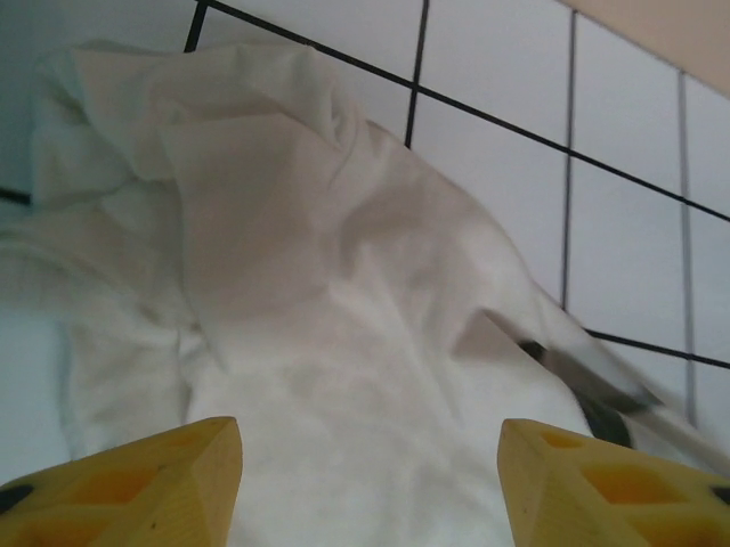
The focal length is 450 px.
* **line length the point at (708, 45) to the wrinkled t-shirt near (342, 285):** 0.292 meters
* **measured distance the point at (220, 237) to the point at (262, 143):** 0.044 meters
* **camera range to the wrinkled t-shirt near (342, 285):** 0.186 meters
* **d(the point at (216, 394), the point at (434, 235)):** 0.115 meters
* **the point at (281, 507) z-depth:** 0.162 meters
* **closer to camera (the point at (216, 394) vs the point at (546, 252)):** the point at (216, 394)
